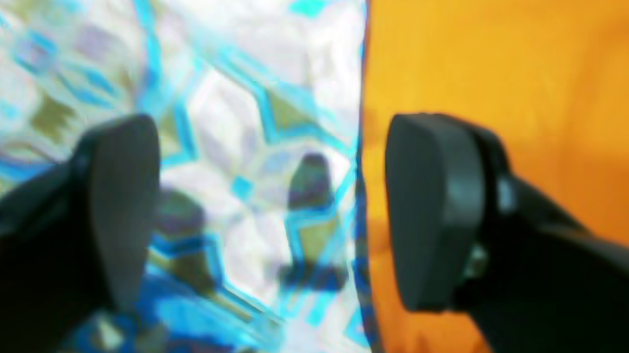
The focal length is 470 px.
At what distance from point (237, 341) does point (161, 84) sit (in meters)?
0.103

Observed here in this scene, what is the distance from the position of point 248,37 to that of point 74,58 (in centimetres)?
6.5

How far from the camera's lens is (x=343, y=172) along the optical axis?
18.4 centimetres

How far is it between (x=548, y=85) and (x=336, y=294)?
122 mm

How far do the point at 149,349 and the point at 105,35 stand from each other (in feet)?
0.395

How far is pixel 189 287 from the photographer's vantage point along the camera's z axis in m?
0.179

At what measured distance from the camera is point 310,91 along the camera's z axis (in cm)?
18.1

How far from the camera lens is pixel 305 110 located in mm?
181

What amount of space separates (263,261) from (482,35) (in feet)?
0.414

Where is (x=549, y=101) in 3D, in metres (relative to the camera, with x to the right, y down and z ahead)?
(0.097, -0.031, 0.199)

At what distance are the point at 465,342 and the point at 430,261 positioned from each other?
124 mm

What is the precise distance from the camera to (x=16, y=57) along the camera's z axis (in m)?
0.167

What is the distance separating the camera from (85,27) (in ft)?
0.559

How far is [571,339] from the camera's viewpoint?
0.070 m

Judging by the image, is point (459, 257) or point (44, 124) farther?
point (44, 124)

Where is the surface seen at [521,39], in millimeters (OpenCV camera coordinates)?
(84, -56, 196)

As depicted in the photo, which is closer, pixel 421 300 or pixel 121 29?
pixel 421 300

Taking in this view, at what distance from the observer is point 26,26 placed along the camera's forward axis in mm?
167

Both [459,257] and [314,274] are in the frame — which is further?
[314,274]

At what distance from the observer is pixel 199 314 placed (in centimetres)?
17.9

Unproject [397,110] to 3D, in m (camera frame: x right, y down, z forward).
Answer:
(0.033, -0.026, 0.188)
